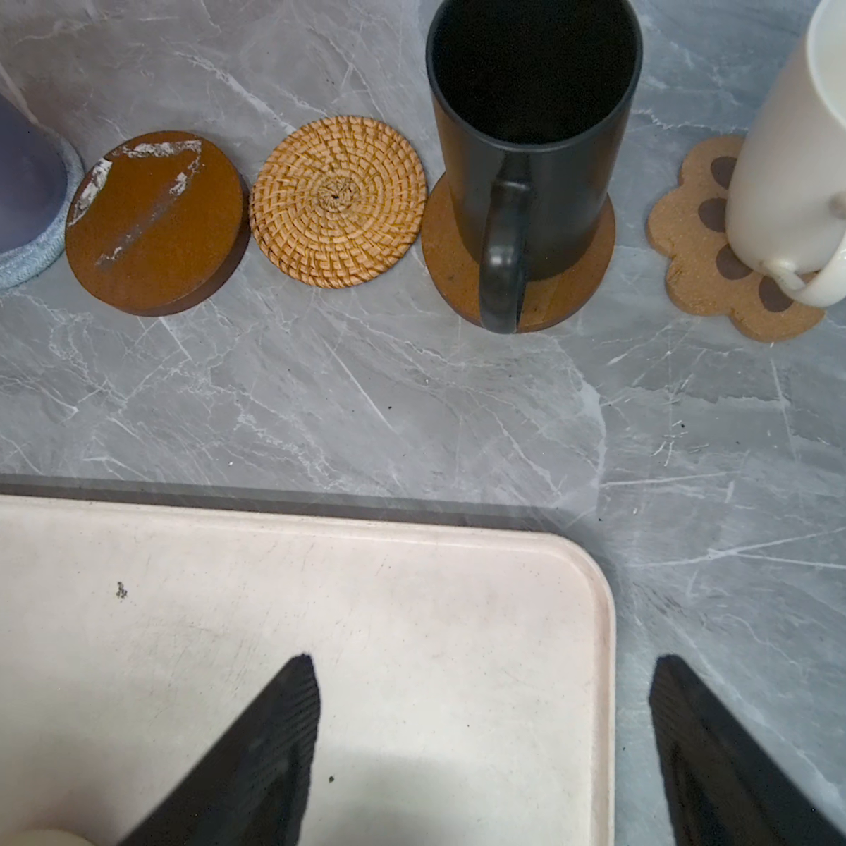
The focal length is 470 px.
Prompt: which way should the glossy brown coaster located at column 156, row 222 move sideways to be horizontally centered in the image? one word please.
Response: right

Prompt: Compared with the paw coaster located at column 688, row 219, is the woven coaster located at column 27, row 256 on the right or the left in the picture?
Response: left

